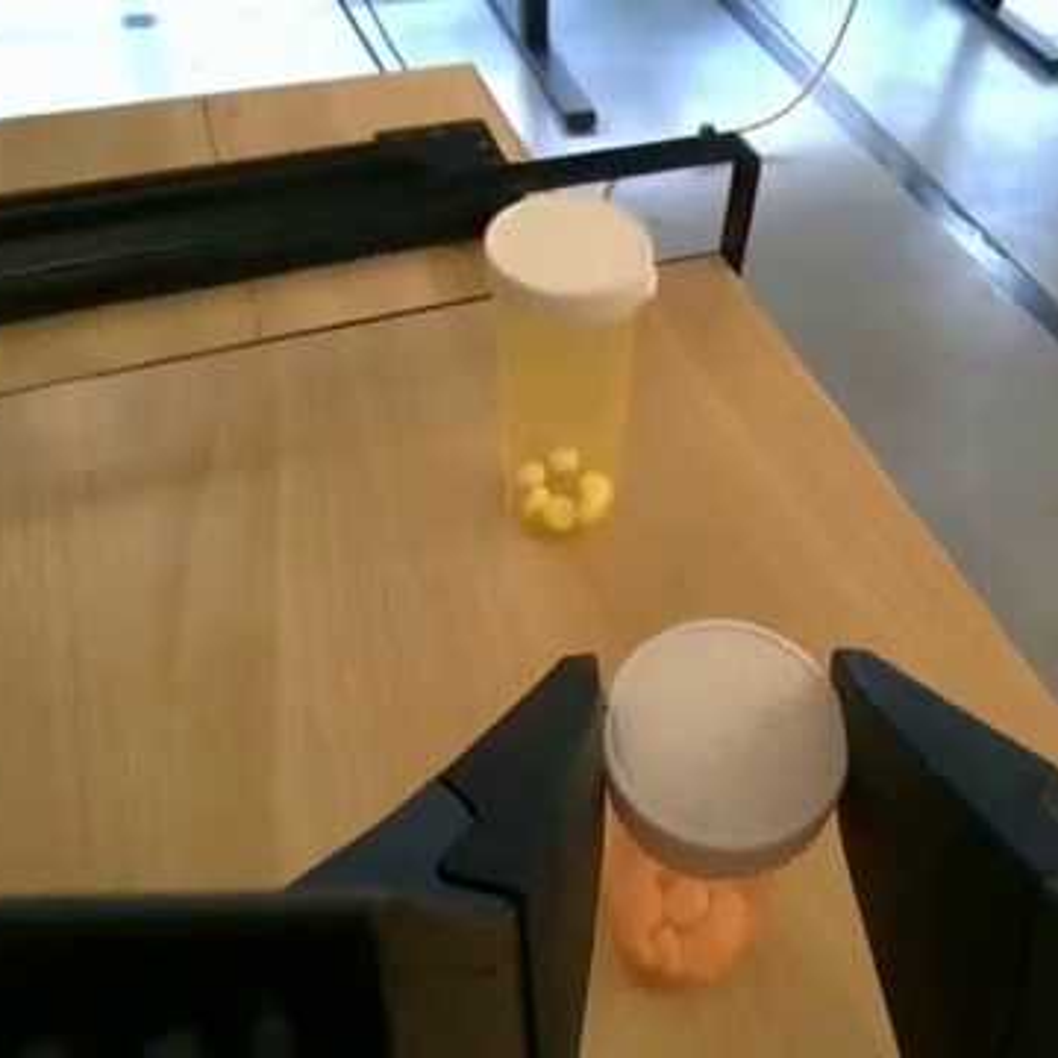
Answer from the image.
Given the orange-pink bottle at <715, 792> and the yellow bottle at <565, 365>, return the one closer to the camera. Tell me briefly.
The orange-pink bottle is closer.
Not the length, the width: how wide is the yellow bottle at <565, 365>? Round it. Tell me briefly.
Maybe 2 centimeters.
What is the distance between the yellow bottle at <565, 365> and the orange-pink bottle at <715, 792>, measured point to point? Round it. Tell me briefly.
About 9 centimeters, straight-line.
